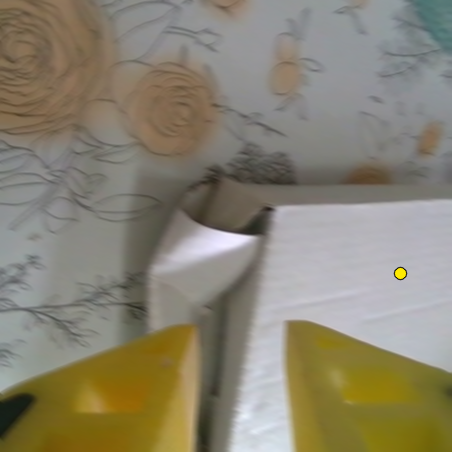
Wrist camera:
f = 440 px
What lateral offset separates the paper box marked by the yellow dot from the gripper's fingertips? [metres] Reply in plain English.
0.060m right.
